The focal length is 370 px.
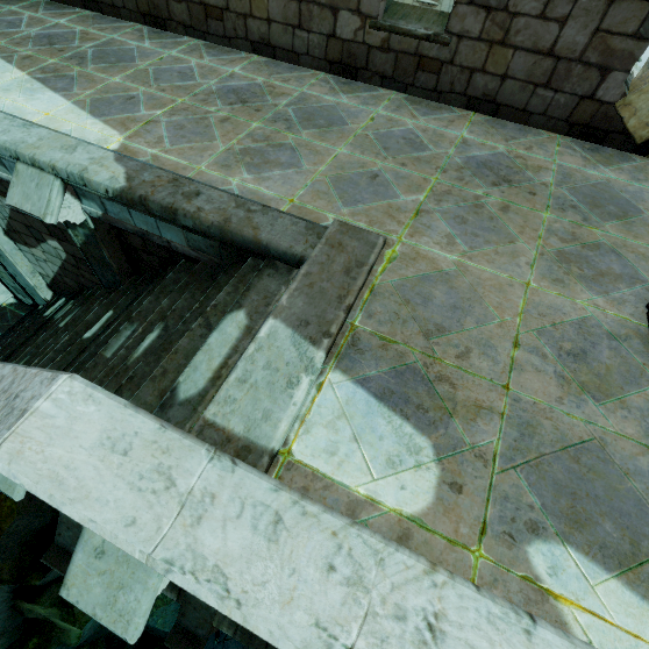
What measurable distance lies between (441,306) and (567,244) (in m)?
1.74

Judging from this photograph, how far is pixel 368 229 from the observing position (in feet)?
12.6

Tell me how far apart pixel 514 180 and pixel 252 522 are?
4.84m

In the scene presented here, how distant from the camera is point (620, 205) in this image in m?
4.44

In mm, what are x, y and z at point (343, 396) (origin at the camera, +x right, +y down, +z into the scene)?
(138, 528, 2777)

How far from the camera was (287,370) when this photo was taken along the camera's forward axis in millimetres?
2739

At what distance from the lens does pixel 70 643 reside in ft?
36.5

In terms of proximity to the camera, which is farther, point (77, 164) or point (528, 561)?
point (77, 164)

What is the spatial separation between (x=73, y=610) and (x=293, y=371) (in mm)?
13151

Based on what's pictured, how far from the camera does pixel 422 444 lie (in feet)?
8.61

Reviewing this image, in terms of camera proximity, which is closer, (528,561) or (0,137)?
(528,561)

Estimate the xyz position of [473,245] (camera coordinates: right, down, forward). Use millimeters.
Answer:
(1516, -803, 3833)

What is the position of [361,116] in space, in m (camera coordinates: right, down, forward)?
(0.51, -2.91, 5.17)

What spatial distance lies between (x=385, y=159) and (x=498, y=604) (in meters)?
4.52

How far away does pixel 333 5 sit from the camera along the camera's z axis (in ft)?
17.0

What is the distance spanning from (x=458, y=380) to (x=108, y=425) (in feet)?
8.00

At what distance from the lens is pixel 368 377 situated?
9.45 feet

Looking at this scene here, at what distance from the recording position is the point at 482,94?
17.4 ft

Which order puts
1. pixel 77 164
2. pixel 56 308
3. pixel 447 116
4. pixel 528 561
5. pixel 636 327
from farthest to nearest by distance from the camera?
pixel 56 308, pixel 447 116, pixel 77 164, pixel 636 327, pixel 528 561

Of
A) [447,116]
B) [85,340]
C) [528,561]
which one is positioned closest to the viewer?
[528,561]

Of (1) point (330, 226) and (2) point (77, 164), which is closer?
(1) point (330, 226)

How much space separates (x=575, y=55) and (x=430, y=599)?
19.9 ft

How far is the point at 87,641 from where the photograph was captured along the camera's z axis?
40.8 feet
